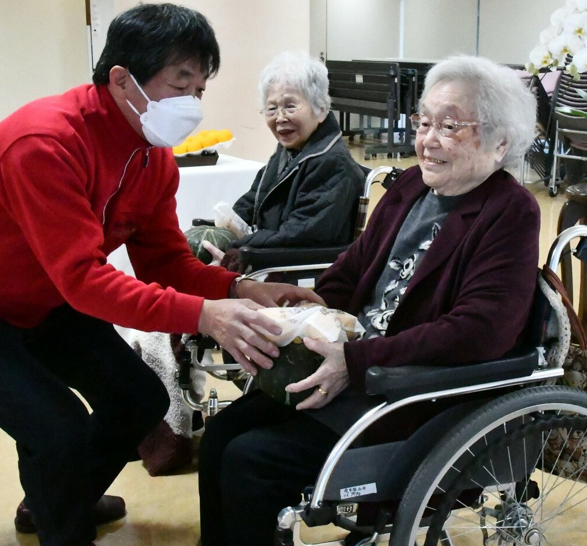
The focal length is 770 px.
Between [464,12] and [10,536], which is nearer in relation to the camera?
[10,536]

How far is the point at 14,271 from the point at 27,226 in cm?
16

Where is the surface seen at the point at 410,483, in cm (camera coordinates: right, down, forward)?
(19, 35, 129)

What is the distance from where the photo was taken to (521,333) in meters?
1.46

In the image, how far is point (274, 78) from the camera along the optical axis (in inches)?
96.4

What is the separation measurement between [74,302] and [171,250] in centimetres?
43

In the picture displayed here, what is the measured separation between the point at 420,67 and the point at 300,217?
7.46m

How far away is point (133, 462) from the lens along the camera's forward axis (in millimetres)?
2331

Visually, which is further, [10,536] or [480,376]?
[10,536]

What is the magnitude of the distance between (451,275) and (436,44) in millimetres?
11743

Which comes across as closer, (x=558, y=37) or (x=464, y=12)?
(x=558, y=37)

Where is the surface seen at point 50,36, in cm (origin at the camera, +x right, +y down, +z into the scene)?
(-272, -264, 849)

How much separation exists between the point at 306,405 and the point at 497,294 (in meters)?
0.40

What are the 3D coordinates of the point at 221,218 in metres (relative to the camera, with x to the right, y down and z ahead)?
(-0.25, -0.19, 2.61)

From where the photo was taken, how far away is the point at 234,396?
2759 millimetres

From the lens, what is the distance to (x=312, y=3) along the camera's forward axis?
12.0m

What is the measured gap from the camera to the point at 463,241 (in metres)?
1.46

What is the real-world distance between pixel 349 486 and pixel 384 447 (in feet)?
0.31

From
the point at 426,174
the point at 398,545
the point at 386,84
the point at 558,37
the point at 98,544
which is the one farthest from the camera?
the point at 386,84

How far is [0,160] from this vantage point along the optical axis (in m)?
1.41

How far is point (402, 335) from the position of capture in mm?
1405

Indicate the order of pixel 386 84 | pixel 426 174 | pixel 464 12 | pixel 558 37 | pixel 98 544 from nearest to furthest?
1. pixel 426 174
2. pixel 98 544
3. pixel 558 37
4. pixel 386 84
5. pixel 464 12

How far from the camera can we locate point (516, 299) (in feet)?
4.52
